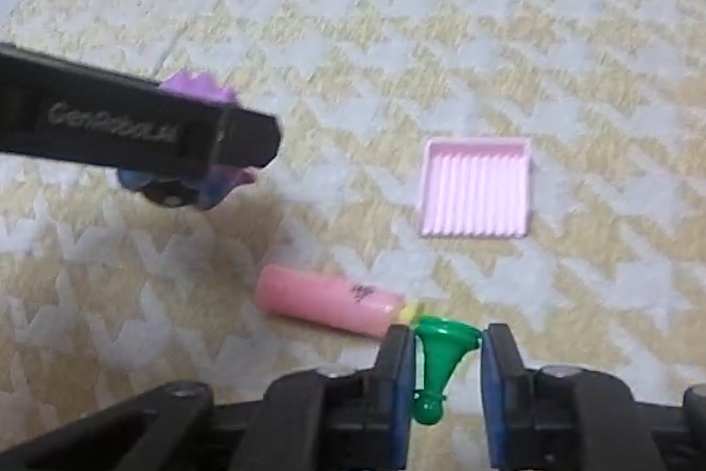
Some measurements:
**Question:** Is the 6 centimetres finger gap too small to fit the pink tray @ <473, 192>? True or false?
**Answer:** False

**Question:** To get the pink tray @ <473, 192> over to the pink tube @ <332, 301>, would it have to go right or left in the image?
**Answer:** left

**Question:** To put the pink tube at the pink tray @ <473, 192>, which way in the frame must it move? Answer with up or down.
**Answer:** up

